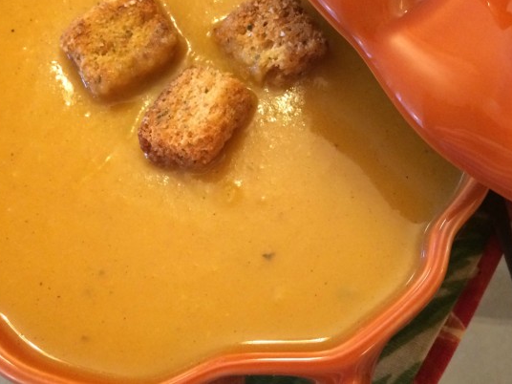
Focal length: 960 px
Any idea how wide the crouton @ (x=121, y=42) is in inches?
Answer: 0.8
